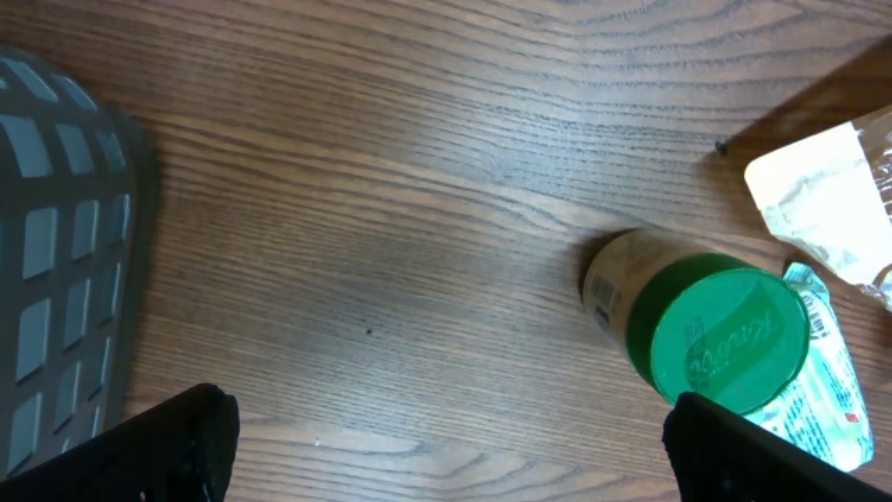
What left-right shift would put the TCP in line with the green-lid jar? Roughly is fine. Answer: Right: 4 inches
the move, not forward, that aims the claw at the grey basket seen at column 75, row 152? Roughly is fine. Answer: Left: 5 inches and up: 1 inch
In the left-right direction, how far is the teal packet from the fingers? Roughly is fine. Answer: Right: 8 inches
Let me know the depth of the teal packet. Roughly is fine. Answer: 10 inches
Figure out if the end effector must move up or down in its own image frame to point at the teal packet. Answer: Down
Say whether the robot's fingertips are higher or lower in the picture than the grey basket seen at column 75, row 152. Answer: Lower
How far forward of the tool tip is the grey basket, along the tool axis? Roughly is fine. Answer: 3 inches
